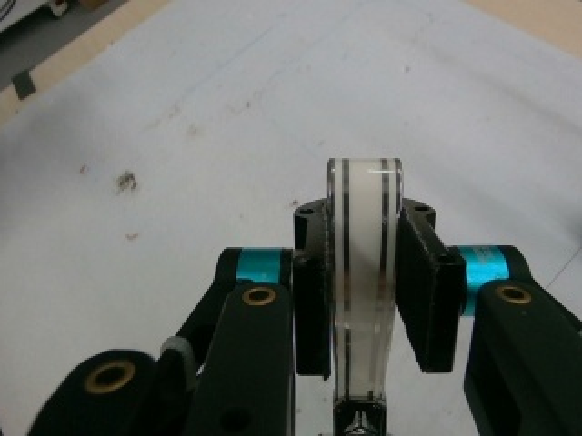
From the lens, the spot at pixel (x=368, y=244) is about 3.8 inches away.
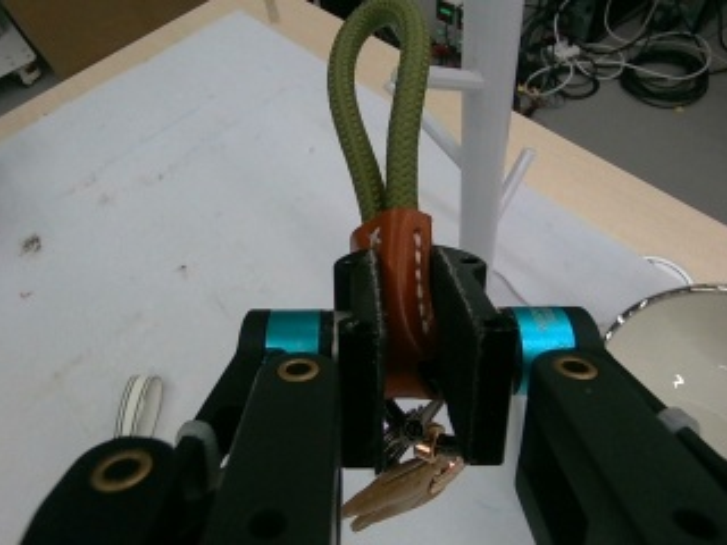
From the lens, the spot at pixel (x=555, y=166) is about 16.7 inches away.
